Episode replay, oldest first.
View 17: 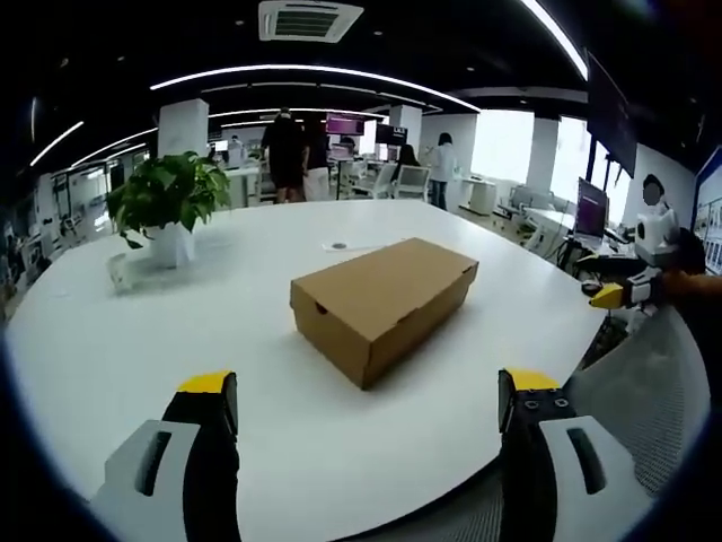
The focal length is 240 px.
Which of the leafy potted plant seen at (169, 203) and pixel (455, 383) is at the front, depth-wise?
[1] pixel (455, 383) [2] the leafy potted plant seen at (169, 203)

1

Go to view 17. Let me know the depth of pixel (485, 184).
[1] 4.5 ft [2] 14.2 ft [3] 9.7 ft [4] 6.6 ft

2

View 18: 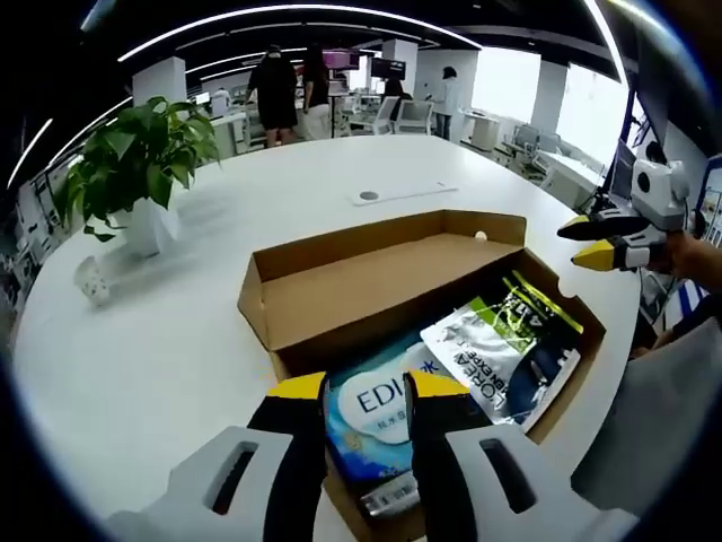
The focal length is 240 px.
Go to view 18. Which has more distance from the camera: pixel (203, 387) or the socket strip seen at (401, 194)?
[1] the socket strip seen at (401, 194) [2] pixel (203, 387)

1

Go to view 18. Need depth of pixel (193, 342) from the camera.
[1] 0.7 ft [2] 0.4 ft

1

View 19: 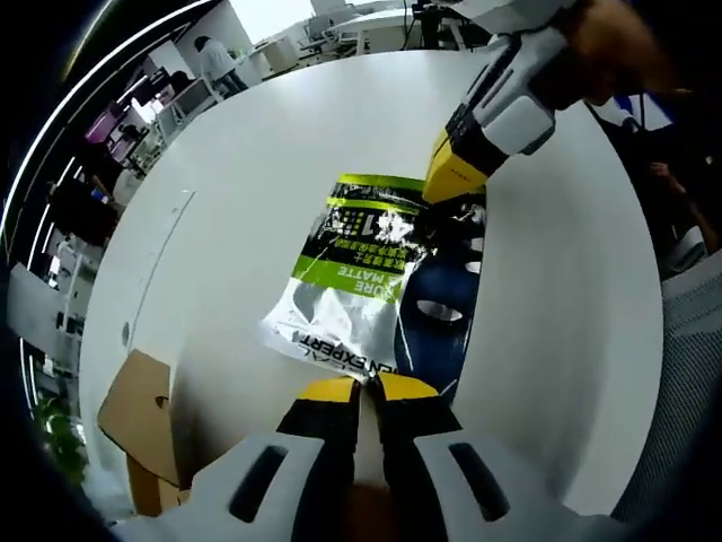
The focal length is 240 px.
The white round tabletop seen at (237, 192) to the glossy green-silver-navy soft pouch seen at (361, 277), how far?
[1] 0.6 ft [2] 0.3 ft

1

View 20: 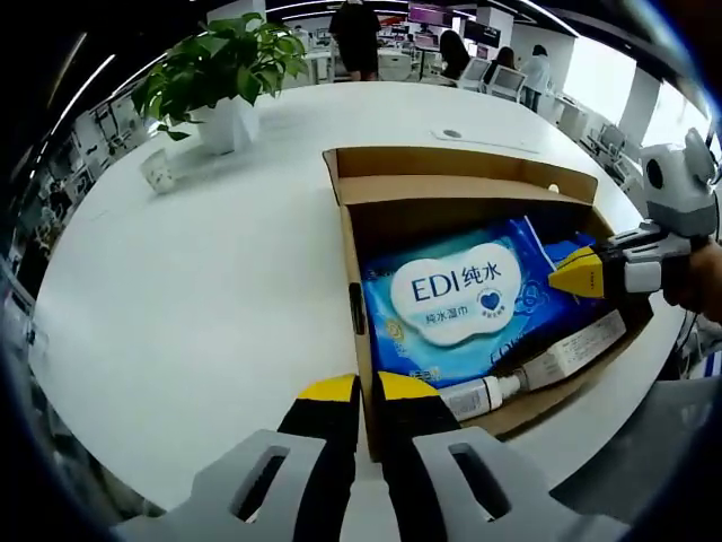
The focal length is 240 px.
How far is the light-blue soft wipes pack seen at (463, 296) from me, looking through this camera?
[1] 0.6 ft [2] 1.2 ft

1

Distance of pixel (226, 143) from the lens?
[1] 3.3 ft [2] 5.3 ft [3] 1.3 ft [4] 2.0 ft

3

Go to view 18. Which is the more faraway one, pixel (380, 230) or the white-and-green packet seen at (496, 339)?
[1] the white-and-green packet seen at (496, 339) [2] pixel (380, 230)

2

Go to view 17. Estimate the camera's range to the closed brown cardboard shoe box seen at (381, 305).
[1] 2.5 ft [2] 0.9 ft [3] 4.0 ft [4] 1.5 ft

2

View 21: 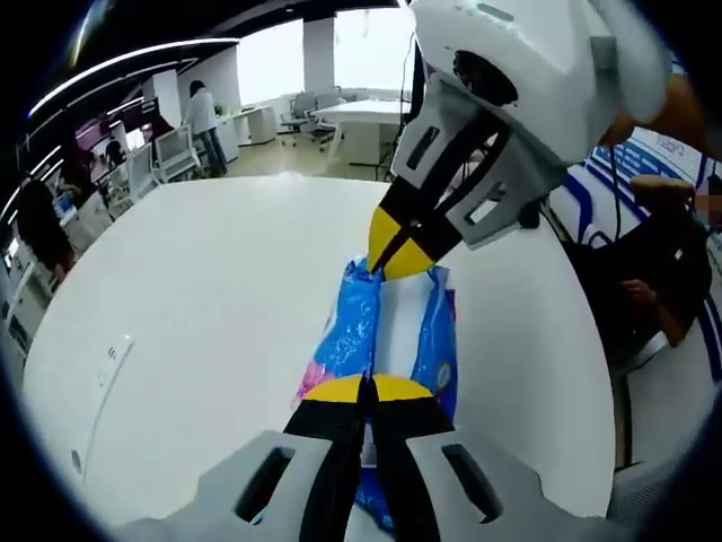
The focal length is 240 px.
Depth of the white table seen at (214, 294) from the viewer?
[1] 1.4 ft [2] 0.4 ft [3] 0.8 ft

3

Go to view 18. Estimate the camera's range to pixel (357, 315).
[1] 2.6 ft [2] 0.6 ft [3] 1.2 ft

2

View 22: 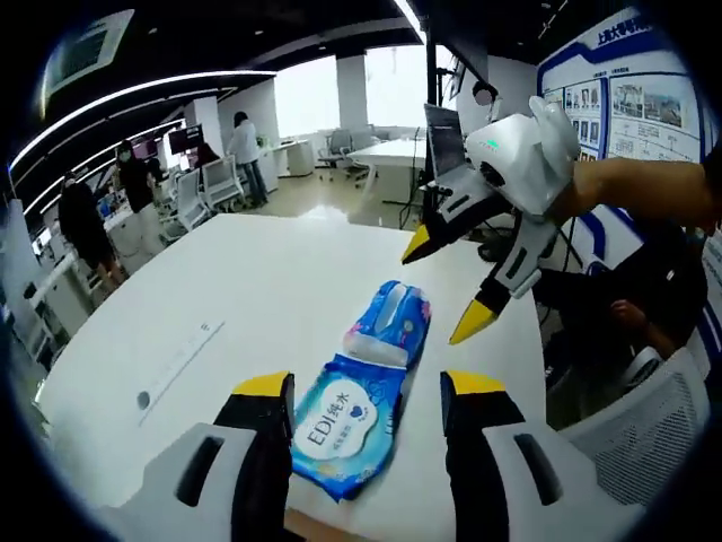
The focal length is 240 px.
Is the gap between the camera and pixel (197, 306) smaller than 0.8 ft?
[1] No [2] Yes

1

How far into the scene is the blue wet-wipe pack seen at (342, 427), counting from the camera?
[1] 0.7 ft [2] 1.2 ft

1

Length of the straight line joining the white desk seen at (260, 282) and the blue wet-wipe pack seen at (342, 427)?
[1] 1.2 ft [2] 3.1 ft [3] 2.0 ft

1

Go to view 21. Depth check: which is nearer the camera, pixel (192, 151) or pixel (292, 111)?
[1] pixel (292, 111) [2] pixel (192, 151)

2

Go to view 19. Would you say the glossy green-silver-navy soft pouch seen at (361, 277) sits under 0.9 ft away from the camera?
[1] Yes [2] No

1

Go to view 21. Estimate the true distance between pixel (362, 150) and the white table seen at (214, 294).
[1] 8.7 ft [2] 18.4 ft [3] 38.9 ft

1

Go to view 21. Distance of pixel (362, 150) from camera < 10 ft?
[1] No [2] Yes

2

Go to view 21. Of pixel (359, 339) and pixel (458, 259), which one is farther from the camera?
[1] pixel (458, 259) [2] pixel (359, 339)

1

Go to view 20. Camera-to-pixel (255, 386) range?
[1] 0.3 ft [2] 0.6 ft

2

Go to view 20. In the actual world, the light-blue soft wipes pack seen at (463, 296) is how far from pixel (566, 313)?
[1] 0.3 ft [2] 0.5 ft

1

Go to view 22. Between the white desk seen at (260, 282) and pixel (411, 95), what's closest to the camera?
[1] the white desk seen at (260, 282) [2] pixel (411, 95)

1

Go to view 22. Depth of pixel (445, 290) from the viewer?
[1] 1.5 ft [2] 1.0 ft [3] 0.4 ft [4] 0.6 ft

1

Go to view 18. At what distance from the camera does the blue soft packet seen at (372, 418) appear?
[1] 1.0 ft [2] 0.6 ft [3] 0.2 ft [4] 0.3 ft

2

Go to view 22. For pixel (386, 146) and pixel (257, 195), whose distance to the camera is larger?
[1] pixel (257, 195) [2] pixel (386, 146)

1

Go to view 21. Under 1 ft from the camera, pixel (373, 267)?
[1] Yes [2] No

1

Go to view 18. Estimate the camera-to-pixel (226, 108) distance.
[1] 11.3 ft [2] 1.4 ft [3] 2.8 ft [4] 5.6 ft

1

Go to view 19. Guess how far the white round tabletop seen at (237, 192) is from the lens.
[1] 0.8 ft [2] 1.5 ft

1

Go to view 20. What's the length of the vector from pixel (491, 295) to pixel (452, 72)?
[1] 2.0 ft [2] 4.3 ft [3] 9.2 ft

3

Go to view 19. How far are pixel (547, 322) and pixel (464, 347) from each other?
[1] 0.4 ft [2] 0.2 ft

2

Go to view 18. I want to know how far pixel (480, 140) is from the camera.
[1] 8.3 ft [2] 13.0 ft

2

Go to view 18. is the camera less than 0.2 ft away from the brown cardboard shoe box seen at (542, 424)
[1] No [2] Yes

1

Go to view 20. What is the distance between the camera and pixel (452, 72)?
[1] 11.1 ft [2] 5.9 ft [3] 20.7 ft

2

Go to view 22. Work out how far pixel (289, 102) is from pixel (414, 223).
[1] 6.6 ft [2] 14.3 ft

2

